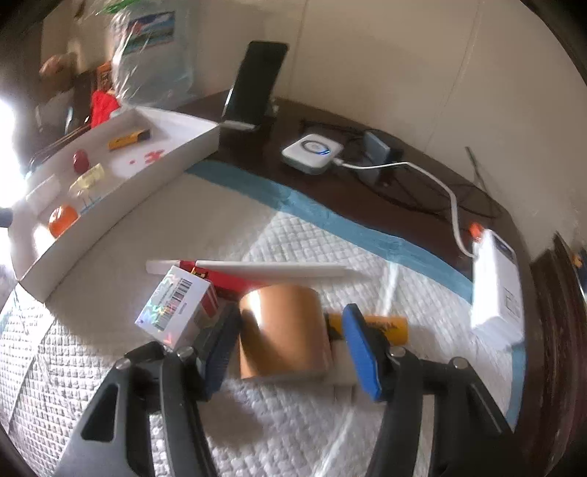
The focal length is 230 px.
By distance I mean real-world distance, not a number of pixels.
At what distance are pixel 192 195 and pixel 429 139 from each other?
0.525 meters

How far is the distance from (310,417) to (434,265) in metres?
0.190

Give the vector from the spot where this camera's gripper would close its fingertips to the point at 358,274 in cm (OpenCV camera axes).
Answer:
(5.7, -1.4, 6.1)

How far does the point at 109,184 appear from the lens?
211mm

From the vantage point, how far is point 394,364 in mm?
68

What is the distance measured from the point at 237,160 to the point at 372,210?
7.04 inches

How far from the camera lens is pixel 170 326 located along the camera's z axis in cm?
10.9

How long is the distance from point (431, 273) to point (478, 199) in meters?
0.344

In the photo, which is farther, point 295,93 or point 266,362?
point 295,93

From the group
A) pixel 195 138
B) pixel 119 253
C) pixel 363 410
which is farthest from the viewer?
pixel 195 138

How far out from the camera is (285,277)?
0.177 metres

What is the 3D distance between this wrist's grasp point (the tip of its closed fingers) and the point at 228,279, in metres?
0.054

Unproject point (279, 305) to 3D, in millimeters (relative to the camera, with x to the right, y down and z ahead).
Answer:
(-6, 29, 111)

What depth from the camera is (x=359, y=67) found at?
38.6 cm

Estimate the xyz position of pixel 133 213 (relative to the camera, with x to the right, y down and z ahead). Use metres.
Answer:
(-0.165, -0.035, 0.192)

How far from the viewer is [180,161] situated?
0.737 ft

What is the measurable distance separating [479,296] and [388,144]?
0.251 m

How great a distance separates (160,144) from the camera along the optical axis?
277 mm

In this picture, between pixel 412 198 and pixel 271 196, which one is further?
pixel 412 198

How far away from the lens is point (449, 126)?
0.377m

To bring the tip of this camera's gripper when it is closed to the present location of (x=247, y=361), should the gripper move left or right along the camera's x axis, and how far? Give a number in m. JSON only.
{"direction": "left", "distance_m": 0.024}

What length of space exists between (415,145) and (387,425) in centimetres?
58.0

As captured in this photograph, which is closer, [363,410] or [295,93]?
[363,410]

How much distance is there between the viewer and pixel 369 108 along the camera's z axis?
450 mm

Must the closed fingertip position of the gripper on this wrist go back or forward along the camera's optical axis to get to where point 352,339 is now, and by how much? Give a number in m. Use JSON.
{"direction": "back", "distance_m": 0.030}

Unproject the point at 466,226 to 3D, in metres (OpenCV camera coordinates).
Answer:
(0.279, -0.034, 0.282)

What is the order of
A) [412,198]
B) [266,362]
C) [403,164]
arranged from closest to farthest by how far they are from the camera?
[266,362], [412,198], [403,164]
